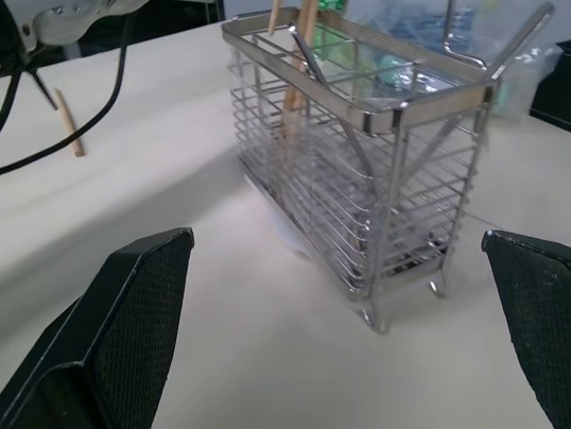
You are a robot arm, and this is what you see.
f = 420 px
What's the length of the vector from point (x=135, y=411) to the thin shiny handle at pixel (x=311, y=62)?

20.6 cm

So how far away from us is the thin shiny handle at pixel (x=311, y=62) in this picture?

23.2 cm

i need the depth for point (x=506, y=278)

9.2 cm

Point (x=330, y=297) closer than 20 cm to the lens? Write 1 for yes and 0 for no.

0

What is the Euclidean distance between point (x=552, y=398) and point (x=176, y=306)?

7.4 cm

